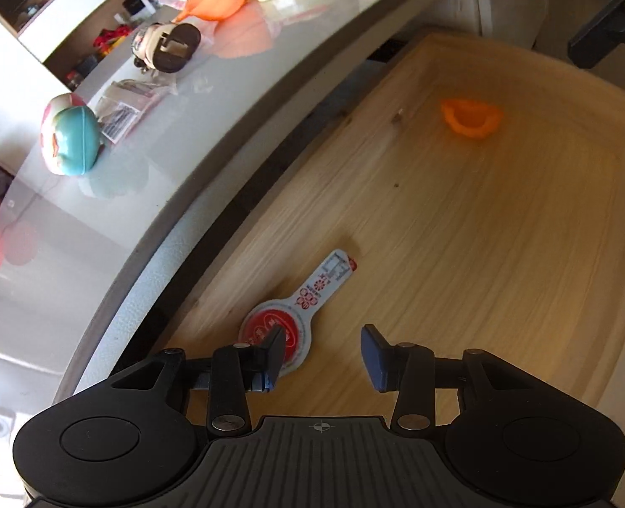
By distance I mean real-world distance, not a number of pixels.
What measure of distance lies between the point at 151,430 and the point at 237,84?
13.0cm

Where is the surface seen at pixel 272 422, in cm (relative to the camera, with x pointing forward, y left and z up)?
(6.0, 0.9, -3.7)

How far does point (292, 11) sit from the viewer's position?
138 millimetres

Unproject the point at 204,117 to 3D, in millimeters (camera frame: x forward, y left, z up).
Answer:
(116, 46, 57)

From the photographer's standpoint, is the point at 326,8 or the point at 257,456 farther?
the point at 326,8

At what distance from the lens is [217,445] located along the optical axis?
52 mm

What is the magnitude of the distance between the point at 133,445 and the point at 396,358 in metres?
0.08

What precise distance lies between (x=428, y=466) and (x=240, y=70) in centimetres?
15.7

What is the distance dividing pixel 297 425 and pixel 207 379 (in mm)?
41

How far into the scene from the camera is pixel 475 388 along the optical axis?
67mm

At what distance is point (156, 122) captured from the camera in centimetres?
13.3

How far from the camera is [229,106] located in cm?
11.3

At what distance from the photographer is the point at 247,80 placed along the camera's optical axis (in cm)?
11.7

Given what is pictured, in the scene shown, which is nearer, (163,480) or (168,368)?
(163,480)

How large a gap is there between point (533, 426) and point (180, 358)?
0.10 meters

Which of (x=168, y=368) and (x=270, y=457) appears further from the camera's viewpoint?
(x=168, y=368)

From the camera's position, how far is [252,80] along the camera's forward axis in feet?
0.38

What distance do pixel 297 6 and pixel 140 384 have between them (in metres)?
0.20

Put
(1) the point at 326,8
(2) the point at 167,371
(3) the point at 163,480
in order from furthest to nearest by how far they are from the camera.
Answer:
(1) the point at 326,8 > (2) the point at 167,371 > (3) the point at 163,480

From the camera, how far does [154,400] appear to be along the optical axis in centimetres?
6.2

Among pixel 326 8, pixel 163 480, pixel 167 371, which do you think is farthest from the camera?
pixel 326 8

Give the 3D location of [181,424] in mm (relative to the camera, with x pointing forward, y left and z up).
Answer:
(56, 29, -37)

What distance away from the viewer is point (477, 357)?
0.266 feet
